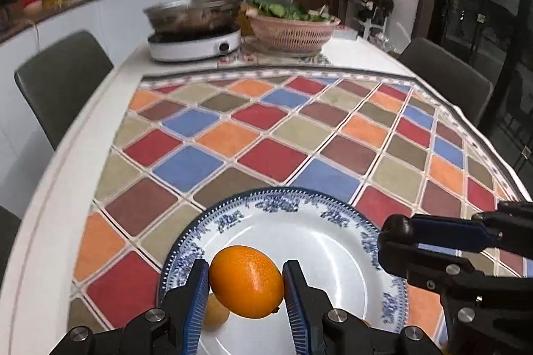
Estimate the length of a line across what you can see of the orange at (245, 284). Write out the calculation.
Physical span ≈ 3.0 cm
Edge pixels: (237, 315), (255, 248)
Span in pixels = sqrt((255 - 237)^2 + (315 - 248)^2) = 69 px
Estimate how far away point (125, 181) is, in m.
0.304
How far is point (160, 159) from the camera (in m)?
0.329
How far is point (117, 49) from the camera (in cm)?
141.5
